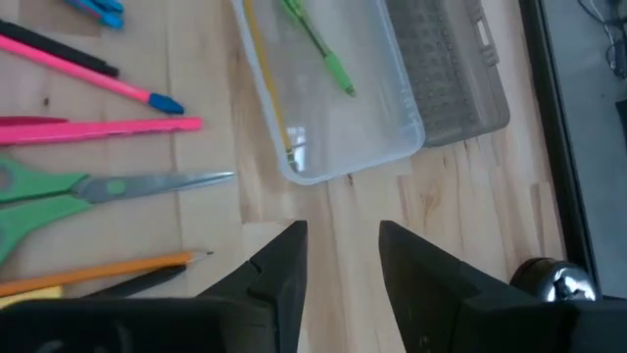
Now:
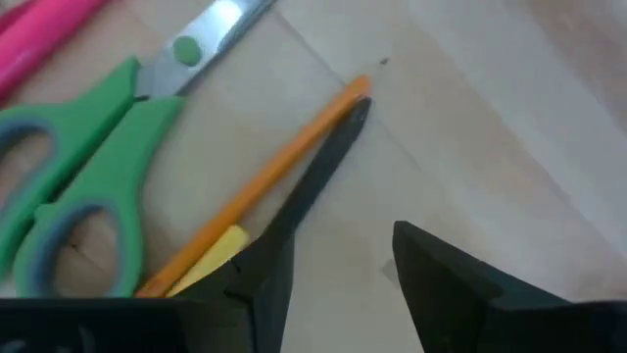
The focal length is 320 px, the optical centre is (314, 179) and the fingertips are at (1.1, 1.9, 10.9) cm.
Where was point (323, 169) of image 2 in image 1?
[137, 286]
